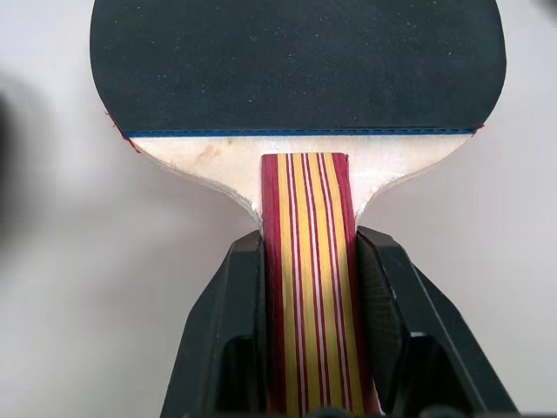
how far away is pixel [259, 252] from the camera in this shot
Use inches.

about 3.1 inches

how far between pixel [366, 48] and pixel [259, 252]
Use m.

about 0.078 meters

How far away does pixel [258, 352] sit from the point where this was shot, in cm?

about 6.2 centimeters

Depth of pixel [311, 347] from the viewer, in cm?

about 7.6 centimeters

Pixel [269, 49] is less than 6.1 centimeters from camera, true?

no

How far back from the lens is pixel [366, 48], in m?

about 0.111 meters

